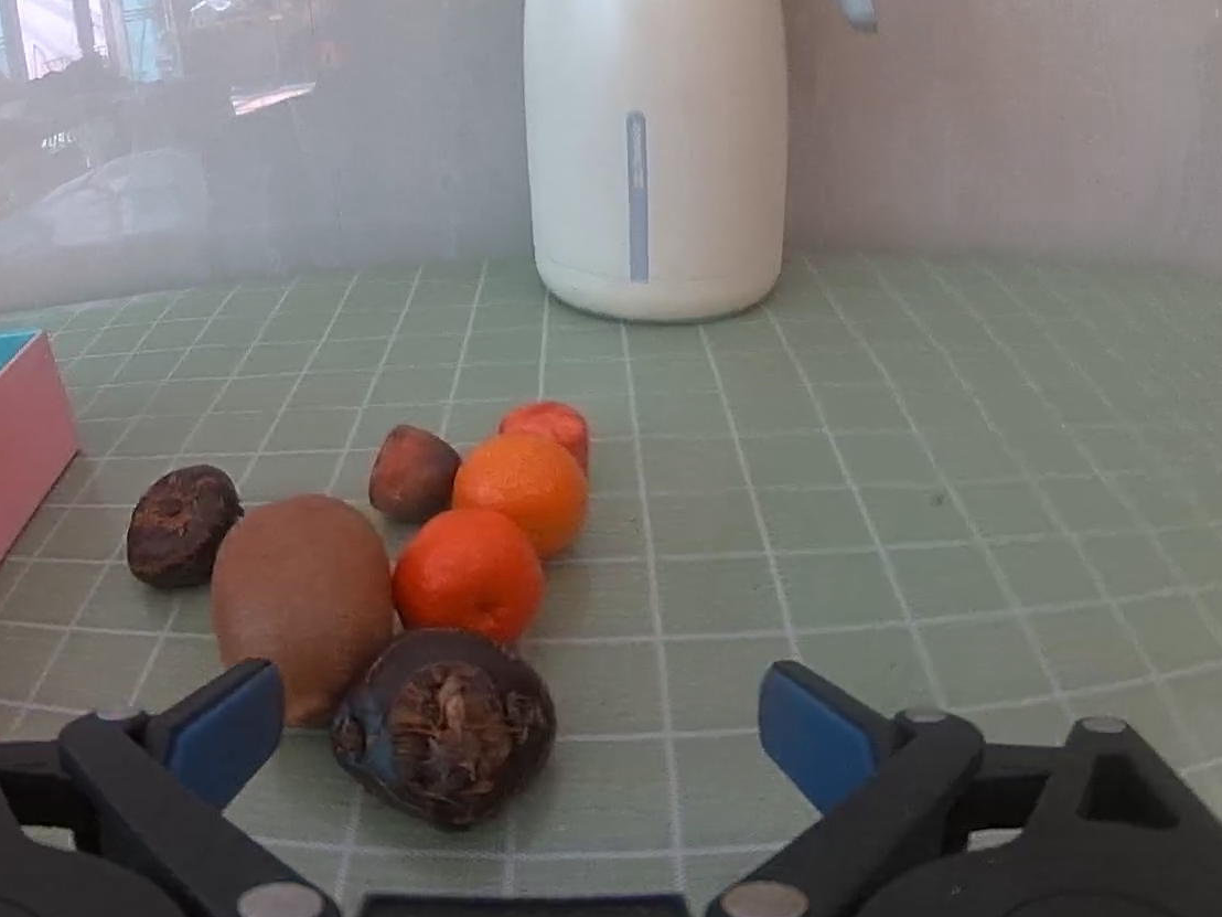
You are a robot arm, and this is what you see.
The span of the dark wrinkled fruit seen at 447,726 from edge to edge is 4 cm.
From the viewpoint of this photo, the kiwi seen at 303,599 is 18 cm away.
